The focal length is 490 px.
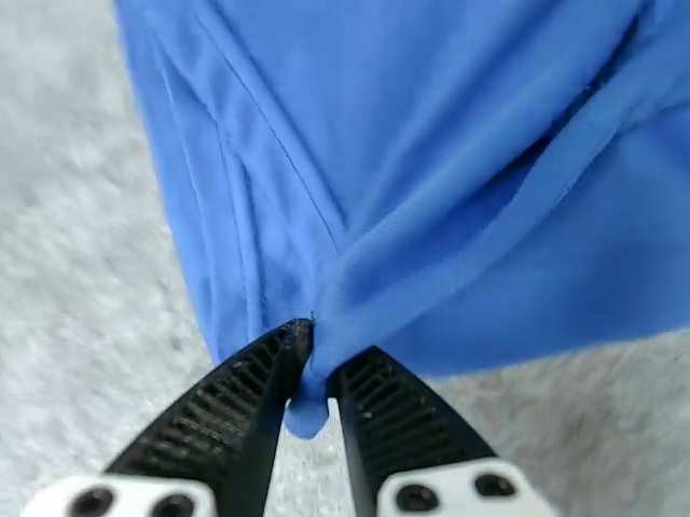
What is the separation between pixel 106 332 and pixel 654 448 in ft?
0.640

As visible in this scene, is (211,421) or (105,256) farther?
(105,256)

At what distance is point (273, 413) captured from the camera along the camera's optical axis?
0.105 metres

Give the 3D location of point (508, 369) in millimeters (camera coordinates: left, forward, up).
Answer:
(-59, 166, -39)

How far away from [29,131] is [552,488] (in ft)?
0.701

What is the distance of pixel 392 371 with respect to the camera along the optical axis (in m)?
0.110

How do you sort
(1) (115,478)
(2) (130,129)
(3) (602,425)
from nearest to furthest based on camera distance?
(1) (115,478)
(2) (130,129)
(3) (602,425)

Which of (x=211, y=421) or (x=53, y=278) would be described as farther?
(x=53, y=278)

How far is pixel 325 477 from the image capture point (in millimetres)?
184

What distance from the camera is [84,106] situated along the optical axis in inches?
5.53

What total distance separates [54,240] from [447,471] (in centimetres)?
13.5

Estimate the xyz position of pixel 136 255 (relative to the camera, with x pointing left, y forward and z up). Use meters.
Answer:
(0.062, 0.155, -0.001)

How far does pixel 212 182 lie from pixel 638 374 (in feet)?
0.496

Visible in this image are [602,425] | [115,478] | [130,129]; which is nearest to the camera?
[115,478]

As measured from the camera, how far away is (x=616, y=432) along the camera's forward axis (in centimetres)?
17.3

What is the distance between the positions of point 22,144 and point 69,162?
1.4 cm

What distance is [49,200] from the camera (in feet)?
0.491

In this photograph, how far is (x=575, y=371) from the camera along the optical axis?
0.543ft

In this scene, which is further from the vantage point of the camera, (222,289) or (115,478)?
(222,289)

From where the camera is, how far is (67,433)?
178 millimetres

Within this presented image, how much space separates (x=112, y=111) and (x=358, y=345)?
0.314ft

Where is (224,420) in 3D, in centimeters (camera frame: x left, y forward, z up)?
(2.0, 9.2, -3.1)

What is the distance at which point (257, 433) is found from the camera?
0.300ft
